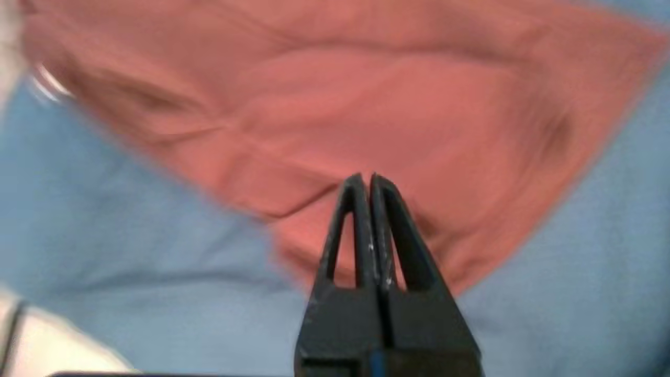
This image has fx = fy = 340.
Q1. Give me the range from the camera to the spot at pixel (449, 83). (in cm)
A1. 24.3 cm

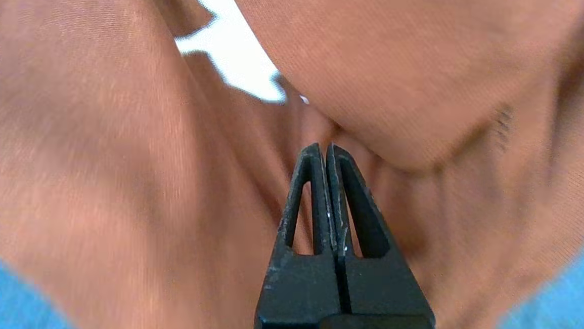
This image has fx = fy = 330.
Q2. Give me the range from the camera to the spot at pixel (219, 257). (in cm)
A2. 14.4 cm

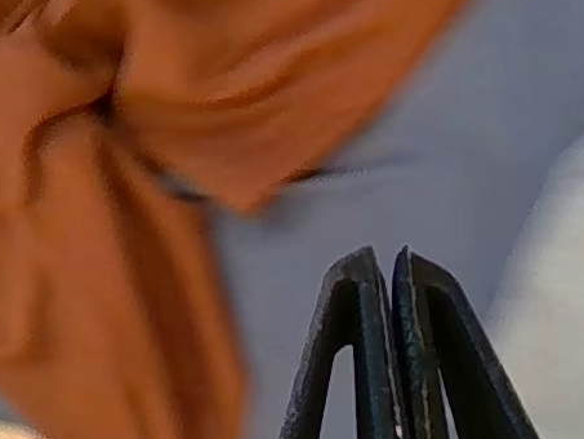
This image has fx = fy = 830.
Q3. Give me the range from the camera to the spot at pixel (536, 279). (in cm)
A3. 36.4 cm

